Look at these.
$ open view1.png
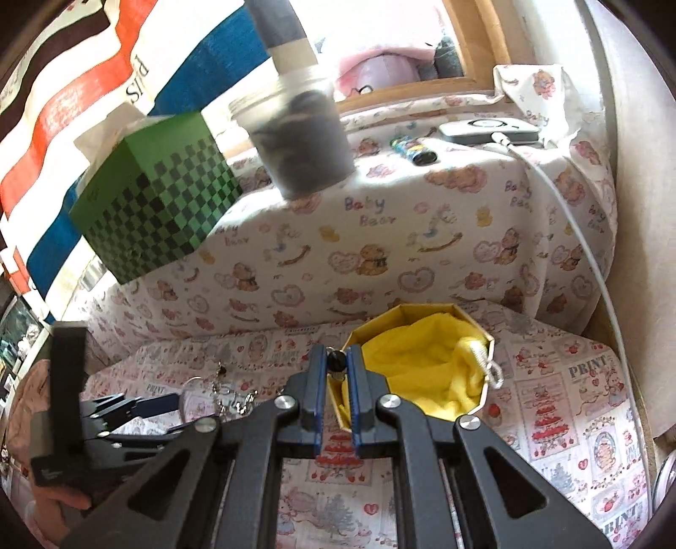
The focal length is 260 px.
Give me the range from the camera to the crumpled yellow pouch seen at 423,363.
The depth of the crumpled yellow pouch seen at 423,363 is 7.7 inches.
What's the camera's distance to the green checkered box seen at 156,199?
Looking through the camera, the green checkered box seen at 156,199 is about 6.9 inches away.
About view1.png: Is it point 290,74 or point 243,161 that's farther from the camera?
Looking at point 290,74 and point 243,161, the one further back is point 243,161.
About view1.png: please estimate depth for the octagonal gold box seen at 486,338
The scene depth at the octagonal gold box seen at 486,338 is 6.0 inches.
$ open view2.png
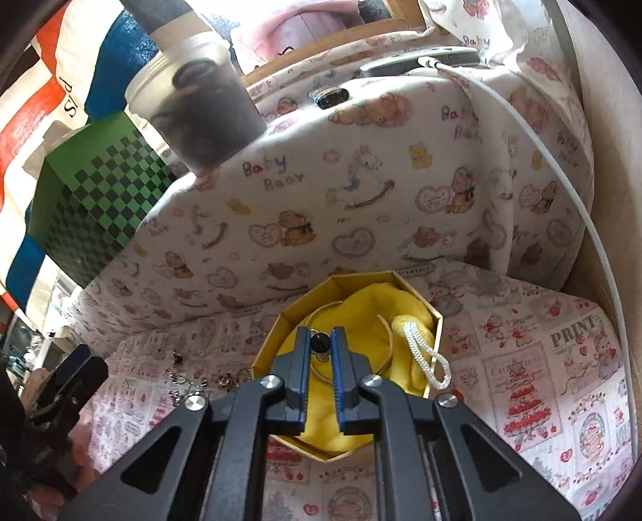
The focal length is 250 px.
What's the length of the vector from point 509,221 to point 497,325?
Point 509,221 and point 497,325 are 3.0 inches apart.
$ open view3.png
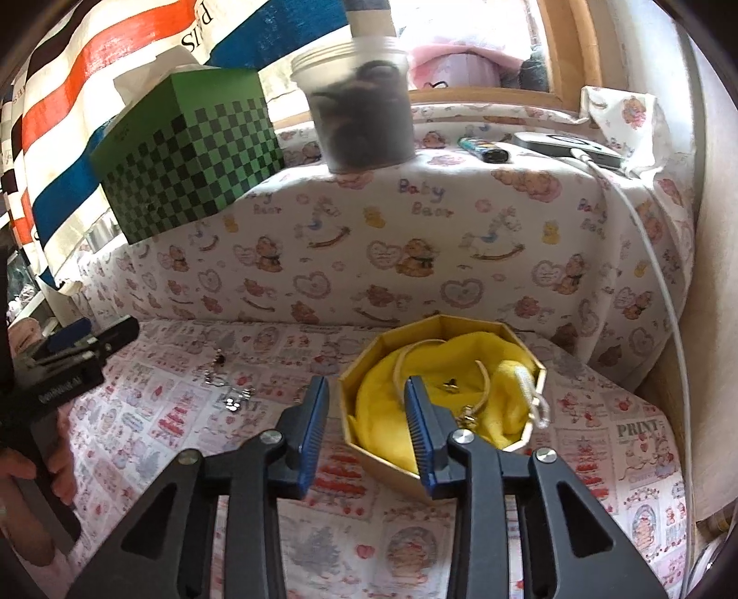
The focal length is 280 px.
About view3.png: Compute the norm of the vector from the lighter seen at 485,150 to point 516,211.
The segment joining the lighter seen at 485,150 and point 516,211 has a length of 2.0 inches.
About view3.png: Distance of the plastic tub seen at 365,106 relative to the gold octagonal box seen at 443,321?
The real-world distance between the gold octagonal box seen at 443,321 and the plastic tub seen at 365,106 is approximately 6.7 inches.
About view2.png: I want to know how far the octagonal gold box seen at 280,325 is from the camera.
The camera sees the octagonal gold box seen at 280,325 at a depth of 7.1 inches.
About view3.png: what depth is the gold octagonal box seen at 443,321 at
The gold octagonal box seen at 443,321 is at a depth of 8.1 inches.
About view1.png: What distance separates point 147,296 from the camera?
The range from the camera to point 147,296 is 11.9 inches.
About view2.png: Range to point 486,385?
The distance from the camera to point 486,385 is 4.7 inches.
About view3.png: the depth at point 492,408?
Point 492,408 appears at a camera distance of 5.9 inches.
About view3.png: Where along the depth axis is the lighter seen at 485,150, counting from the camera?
The camera is separated from the lighter seen at 485,150 by 6.5 inches.
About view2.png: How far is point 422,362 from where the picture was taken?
The range from the camera to point 422,362 is 3.7 inches.
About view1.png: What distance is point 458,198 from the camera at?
The z-distance from the camera to point 458,198 is 6.9 inches.
